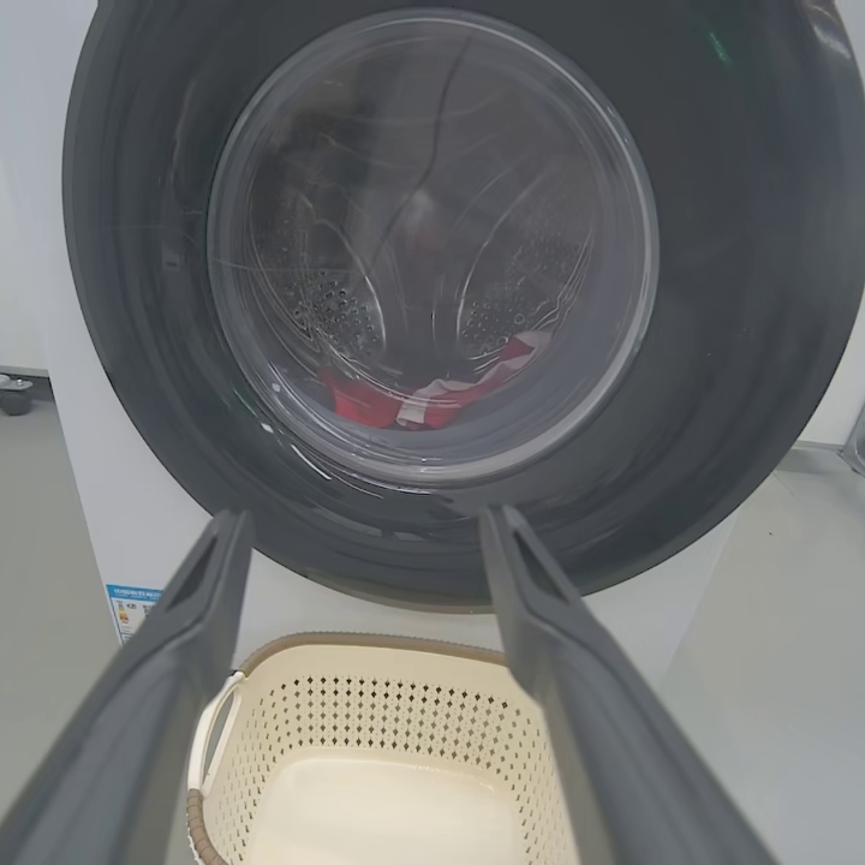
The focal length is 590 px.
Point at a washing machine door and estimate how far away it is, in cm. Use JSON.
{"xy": [428, 242], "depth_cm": 41.4}
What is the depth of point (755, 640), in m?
0.678
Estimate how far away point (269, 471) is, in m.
0.427
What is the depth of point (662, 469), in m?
0.356
